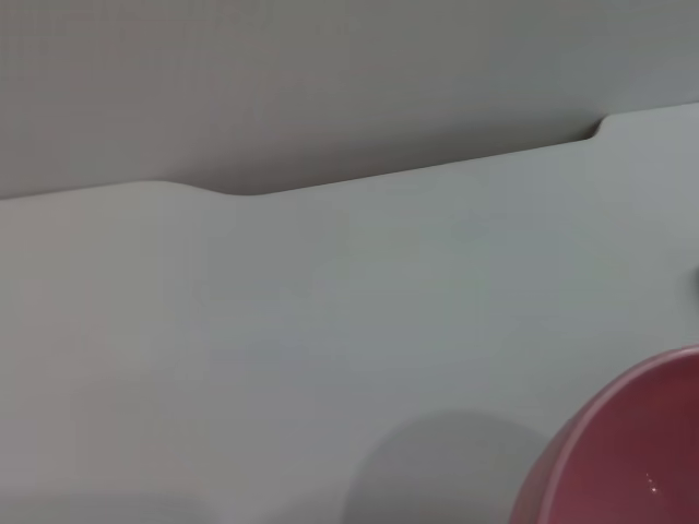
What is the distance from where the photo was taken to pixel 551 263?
414 mm

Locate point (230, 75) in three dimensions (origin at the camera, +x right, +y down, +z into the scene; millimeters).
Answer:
(-57, -98, 346)

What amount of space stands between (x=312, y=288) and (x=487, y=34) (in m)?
0.203

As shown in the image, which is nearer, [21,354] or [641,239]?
[21,354]

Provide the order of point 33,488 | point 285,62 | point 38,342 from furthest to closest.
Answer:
point 285,62 → point 38,342 → point 33,488

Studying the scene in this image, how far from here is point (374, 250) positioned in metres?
0.380

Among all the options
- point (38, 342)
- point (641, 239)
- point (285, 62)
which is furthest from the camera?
point (641, 239)

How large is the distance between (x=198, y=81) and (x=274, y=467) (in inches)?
7.59

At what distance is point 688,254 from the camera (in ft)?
1.511

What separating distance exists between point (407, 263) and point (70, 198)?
184 mm

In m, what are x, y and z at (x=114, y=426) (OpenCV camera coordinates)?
(-0.091, 0.065, 0.269)

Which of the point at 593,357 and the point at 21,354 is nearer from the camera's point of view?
the point at 21,354

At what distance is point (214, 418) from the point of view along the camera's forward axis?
28.2cm

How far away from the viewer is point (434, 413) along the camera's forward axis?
1.028 feet

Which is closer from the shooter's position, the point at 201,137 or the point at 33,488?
the point at 33,488

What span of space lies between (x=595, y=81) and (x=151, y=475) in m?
0.441

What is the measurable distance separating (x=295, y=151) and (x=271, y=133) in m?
0.025

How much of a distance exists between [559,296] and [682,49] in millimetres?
297

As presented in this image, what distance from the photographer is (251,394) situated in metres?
0.294

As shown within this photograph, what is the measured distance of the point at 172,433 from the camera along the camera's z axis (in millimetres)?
273

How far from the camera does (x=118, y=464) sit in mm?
259

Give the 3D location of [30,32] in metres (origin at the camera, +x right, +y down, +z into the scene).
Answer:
(-0.129, -0.097, 0.278)

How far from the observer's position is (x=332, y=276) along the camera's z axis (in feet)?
1.172
